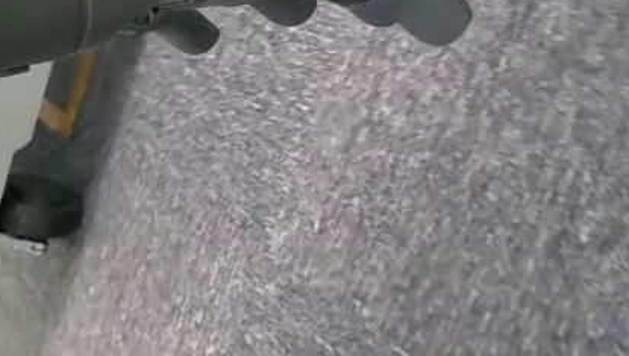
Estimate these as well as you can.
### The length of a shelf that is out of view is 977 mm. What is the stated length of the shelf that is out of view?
977 mm

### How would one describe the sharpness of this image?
The image is blurry, with the speckled grey surface appearing smeared.

### What's the length of the vector from the spot at 599,221 to the dark grey carpet floor at 485,237, in cm? Answer in JSON.
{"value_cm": 7.3}

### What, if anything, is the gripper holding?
Nothing visible

### From this vantage point, how far off is the spot at 563,268, in cm? Answer in JSON.
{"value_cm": 42.1}

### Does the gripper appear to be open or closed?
The gripper appears to be open, with its dark fingers spread apart at the top of the view.

### I need to know if the spot at 600,129 is closer than 74cm to the camera. Answer in JSON.
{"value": true}

### camera to the dark grey carpet floor at 485,237 distance pls
Use cm. Answer in JSON.
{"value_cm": 45.2}

